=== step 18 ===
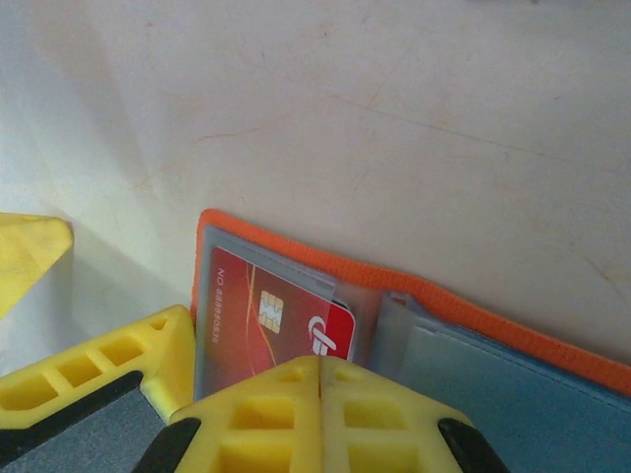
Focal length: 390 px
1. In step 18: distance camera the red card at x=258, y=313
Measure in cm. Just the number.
11.3
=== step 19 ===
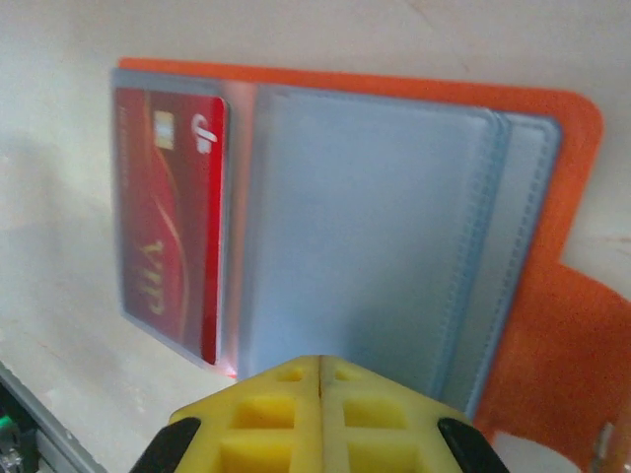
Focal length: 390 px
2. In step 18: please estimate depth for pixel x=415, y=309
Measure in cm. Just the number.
9.2
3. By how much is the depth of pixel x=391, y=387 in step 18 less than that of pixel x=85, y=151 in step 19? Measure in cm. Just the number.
9.0
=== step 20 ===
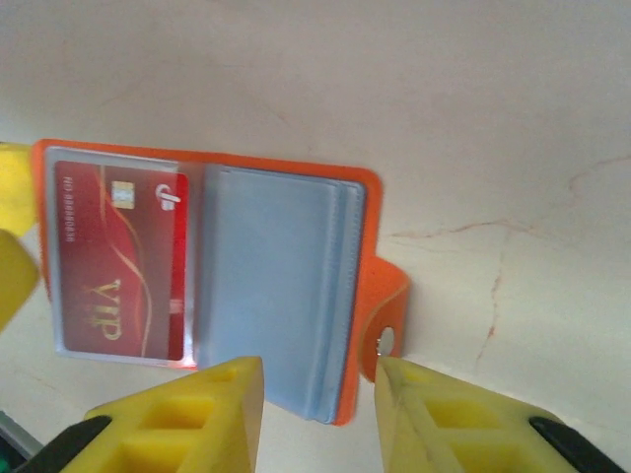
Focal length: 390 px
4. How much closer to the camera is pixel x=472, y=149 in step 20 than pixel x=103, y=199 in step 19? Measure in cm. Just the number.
4.6
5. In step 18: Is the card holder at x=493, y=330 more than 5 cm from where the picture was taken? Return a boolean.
true
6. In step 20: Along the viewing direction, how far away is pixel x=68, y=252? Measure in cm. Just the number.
16.2
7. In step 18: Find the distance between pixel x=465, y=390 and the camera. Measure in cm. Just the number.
8.7
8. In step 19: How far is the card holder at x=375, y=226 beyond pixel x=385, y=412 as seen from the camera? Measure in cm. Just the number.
2.5
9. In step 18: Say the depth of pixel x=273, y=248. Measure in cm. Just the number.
11.3
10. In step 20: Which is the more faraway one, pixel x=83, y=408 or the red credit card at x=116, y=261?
pixel x=83, y=408
